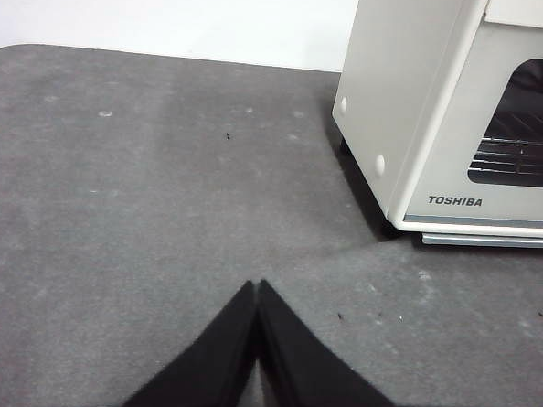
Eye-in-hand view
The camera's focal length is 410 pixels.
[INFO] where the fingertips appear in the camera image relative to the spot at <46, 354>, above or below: above
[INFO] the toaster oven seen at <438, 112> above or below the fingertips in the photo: above
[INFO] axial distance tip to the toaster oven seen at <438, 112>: 15 cm
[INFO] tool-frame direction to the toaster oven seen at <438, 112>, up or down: up
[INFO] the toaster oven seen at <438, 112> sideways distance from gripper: right 11 cm
